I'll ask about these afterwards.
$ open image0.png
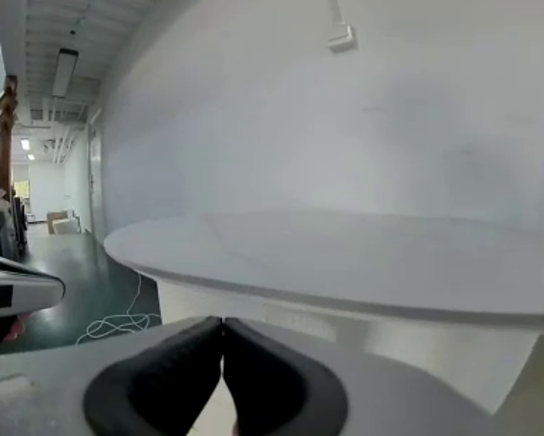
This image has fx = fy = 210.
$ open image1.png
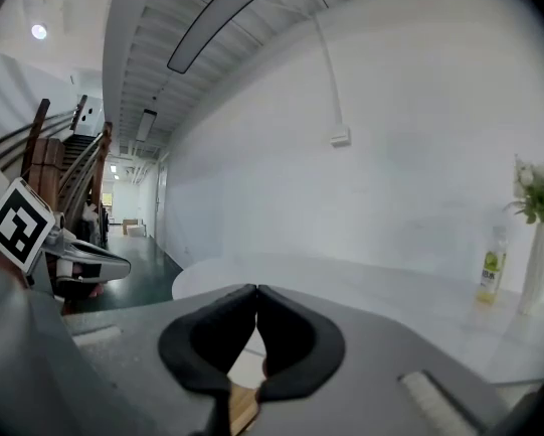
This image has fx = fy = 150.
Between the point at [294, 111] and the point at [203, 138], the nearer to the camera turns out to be the point at [294, 111].
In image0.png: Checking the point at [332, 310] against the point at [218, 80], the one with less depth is the point at [332, 310].
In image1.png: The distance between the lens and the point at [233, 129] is 1.18 m.
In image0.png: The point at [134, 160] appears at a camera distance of 1.59 m.
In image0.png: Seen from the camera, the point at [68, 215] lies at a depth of 4.08 m.
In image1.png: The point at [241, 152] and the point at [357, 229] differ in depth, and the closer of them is the point at [357, 229].
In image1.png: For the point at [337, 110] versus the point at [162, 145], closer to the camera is the point at [337, 110].
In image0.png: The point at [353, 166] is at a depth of 0.68 m.
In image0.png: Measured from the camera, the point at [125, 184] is 1.77 m away.
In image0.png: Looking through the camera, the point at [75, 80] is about 2.03 m away.
